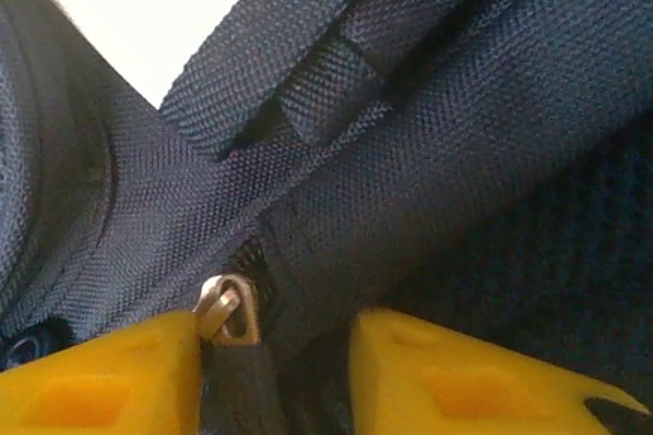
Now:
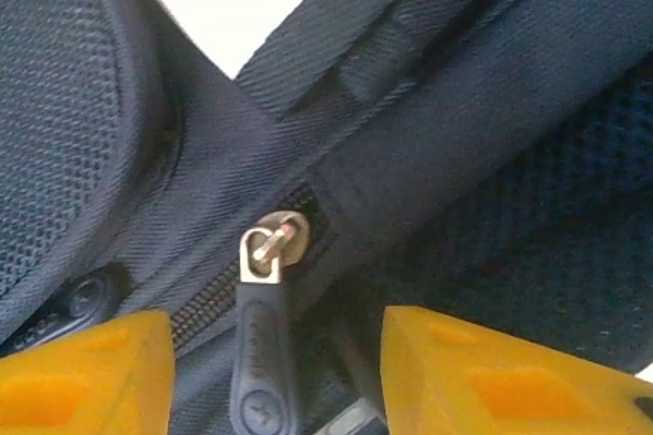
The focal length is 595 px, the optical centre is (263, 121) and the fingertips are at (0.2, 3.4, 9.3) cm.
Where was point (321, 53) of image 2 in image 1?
[255, 82]
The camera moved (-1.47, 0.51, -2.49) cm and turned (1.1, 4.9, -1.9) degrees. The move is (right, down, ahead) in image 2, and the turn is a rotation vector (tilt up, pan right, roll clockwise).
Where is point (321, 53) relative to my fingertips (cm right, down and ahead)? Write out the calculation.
In image 1: (255, 82)
Lens distortion: small
Corrected for the turn = (255, 82) rotated by (-1.1, -4.9, 1.9) degrees = (205, 92)
Parallax in x = 205 − 321 = -116 px
Pixels from centre = 205 − 263 = -58 px
Depth = (focal length × move right − pixels from centre × move ahead) ÷ parallax = (595 × (-1.47) − (-58) × (-2.49)) ÷ (-116) = (-874.65 − 144.42) ÷ (-116) = -1019.07 ÷ (-116) = 8.8 cm
Right of the camera = (x − centre x) × depth ÷ focal length = (321 − 263) × 8.8 ÷ 595 = 0.9 cm
Down from the camera = (y − centre y) × depth ÷ focal length = (53 − 121) × 8.8 ÷ 595 = -1.0 cm
Offset = (right, down, depth) − fingertips = (0.9, -1.0, 8.8) − (0.2, 3.4, 9.3) = (0.7, -4.4, -0.5) cm
Between the fingers? no
